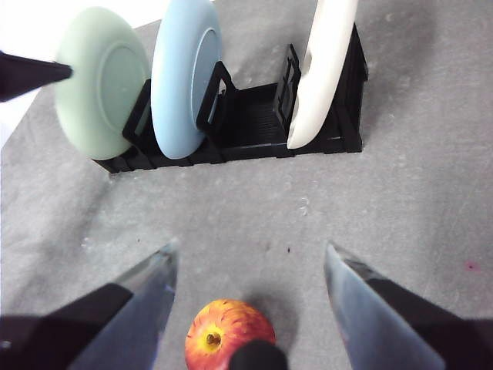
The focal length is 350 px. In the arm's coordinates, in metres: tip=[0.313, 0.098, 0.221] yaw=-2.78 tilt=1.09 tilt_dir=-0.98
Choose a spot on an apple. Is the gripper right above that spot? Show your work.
Apple: pixel (229, 334)
Going straight down, the gripper lands at: (353, 362)
Gap right in the image ~ -0.081 m
Gap up in the image ~ 0.014 m
Image right, in the arm's axes = (cos(yaw), sin(yaw)) = (cos(-2.78), sin(-2.78)) = (-0.935, -0.354)
Image up, in the arm's axes = (-sin(yaw), cos(yaw)) = (0.354, -0.935)
Move = gap right * image right + gap up * image up = -0.081 * (-0.935, -0.354) + 0.014 * (0.354, -0.935) = (0.081, 0.016) m
New position = tip + move = (0.313, 0.098) + (0.081, 0.016) = (0.394, 0.114) m
Length of the move = sqrt(0.081**2 + 0.016**2) = 0.083 m
Lined up (within 0.02 m)? 0.083 >= 0.02, so no
